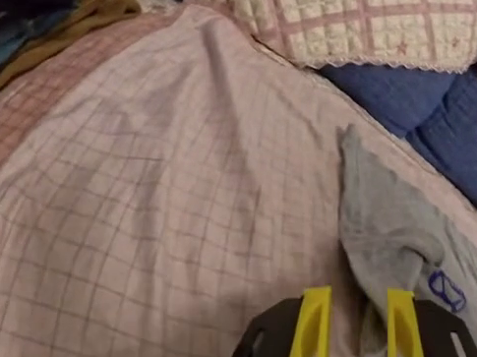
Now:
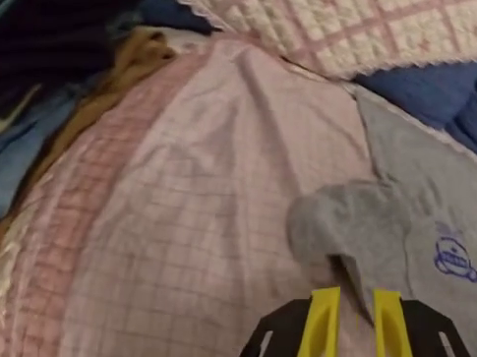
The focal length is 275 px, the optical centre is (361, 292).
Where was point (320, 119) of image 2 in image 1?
[278, 100]
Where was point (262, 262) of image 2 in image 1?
[182, 248]
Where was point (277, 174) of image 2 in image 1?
[220, 147]
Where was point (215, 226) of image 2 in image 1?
[131, 197]
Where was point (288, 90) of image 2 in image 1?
[250, 66]
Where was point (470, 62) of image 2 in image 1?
[443, 72]
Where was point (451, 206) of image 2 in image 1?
[409, 213]
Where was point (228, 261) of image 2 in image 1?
[140, 242]
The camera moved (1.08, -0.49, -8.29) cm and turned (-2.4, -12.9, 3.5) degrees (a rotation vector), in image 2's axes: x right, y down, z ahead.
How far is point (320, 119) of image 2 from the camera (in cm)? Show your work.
In image 1: (278, 100)
Lens distortion: too large to triangulate
Depth by eye ≈ 58.5 cm
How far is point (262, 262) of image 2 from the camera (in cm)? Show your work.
In image 1: (182, 248)
Lens distortion: too large to triangulate
Depth by eye ≈ 36.9 cm
